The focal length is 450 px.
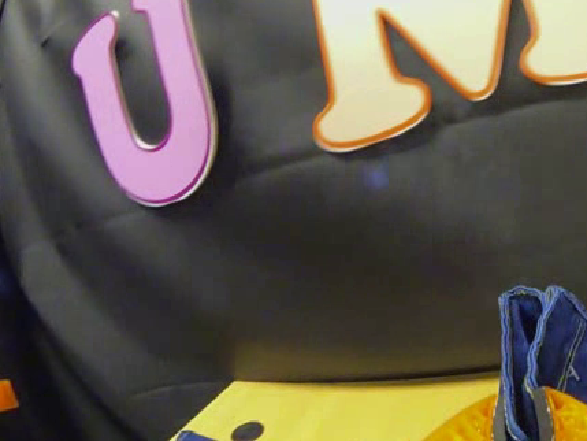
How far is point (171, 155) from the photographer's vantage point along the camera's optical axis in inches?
18.27

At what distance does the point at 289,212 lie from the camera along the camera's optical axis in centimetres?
44.7

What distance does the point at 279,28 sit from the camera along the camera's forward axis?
0.370m

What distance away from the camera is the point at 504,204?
348 mm

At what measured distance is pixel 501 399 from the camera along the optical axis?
0.115m

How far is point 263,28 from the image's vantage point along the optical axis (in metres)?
0.377

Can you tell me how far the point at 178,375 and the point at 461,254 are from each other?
21.09 inches

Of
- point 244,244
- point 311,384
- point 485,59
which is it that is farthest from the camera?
point 311,384

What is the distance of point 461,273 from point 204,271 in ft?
0.987

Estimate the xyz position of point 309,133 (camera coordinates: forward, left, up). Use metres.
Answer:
(0.398, -0.012, 0.088)

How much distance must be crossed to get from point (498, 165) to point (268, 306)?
32.2cm

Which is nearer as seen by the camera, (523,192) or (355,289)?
(523,192)

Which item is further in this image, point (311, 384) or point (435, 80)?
point (311, 384)

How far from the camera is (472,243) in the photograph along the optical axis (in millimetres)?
378

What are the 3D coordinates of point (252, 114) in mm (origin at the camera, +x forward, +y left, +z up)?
(414, 46, 110)

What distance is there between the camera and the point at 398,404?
1.544ft

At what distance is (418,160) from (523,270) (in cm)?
15.6

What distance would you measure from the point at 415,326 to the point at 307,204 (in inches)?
7.36

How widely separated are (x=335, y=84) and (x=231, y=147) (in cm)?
13.0

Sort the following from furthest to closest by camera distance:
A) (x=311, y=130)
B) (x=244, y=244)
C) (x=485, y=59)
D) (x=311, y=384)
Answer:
(x=311, y=384) > (x=244, y=244) > (x=311, y=130) > (x=485, y=59)

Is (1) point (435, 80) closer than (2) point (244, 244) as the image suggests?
Yes

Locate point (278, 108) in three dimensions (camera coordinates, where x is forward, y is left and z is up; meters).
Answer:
(0.401, 0.020, 0.113)

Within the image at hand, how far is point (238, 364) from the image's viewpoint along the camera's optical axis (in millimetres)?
612
